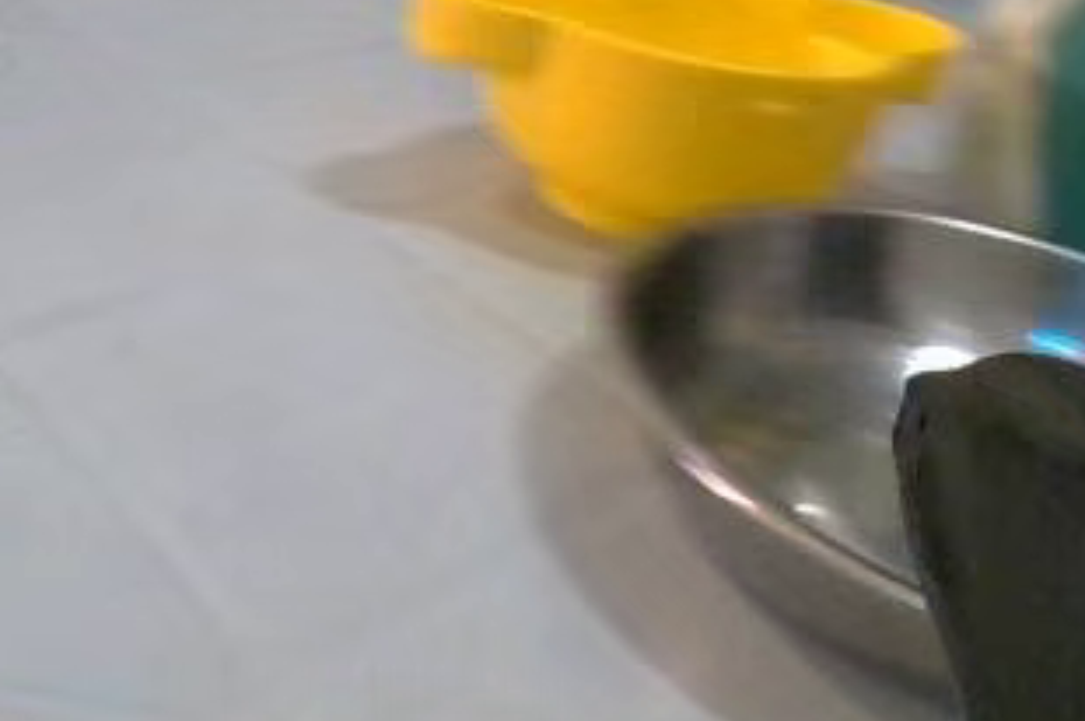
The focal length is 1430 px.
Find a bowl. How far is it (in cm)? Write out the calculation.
Pixel: (666, 89)
Opposite edges: (484, 89), (929, 89)
Apparent size = 929 − 484 = 445 px
Physical size ≈ 10.7 cm
Distance from the camera = focal length × physical size / apparent size = 1430 × 10.7 / 445 = 34.4 cm
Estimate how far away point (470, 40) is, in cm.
34.2
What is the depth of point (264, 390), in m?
0.286
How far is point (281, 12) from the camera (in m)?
0.519
